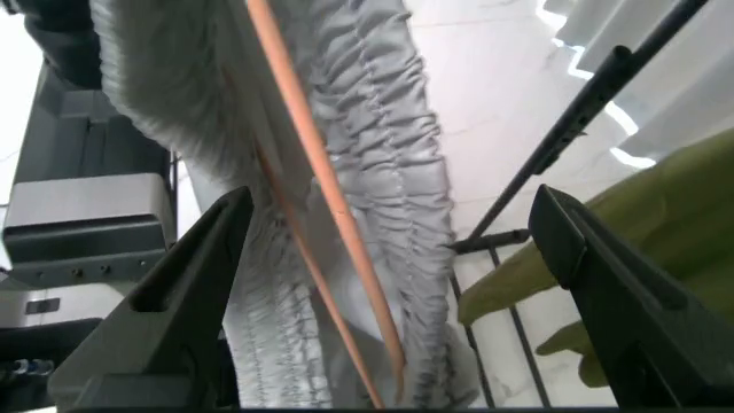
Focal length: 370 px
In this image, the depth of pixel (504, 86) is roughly 55.7 inches.
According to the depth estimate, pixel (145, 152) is 16.1 inches from the camera.
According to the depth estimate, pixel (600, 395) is 38.3 inches from the camera.
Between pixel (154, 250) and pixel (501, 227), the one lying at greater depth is pixel (501, 227).
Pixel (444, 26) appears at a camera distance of 60.8 inches.
